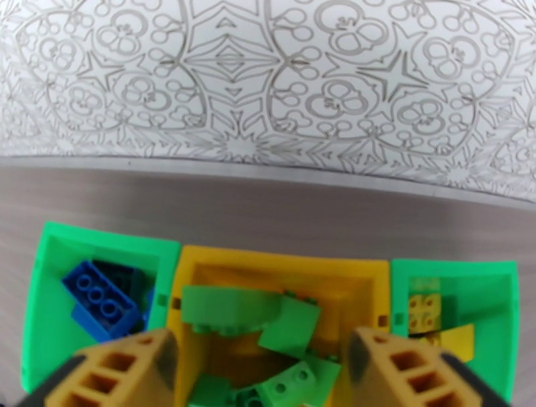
depth reading for the blue lego at pixel (104, 311): 16.5 cm
distance from fingertips to the green lego at pixel (287, 337): 8.8 cm
sideways offset of the blue lego at pixel (104, 311) from fingertips: left by 11.8 cm
